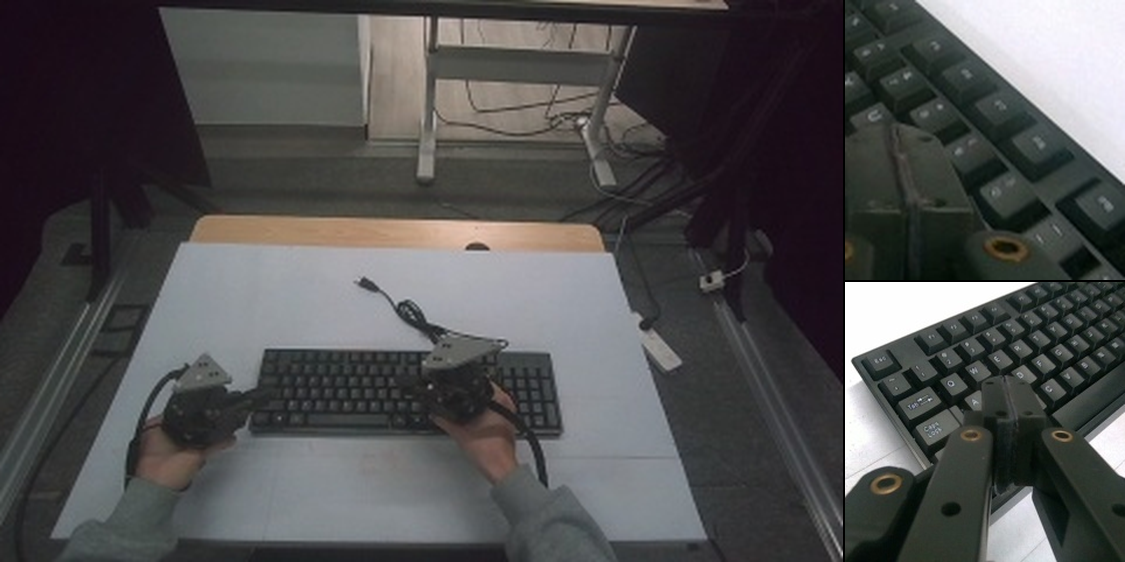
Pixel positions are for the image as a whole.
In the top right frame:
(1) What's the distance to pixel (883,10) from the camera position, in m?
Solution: I'd say 0.21 m.
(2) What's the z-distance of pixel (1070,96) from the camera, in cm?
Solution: 23 cm.
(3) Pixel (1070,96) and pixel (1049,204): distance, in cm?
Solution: It comes to 7 cm.
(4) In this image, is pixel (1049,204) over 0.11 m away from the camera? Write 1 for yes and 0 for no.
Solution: 1
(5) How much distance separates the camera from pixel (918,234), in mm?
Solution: 77 mm or so.
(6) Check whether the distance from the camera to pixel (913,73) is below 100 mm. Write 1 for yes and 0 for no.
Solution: 0
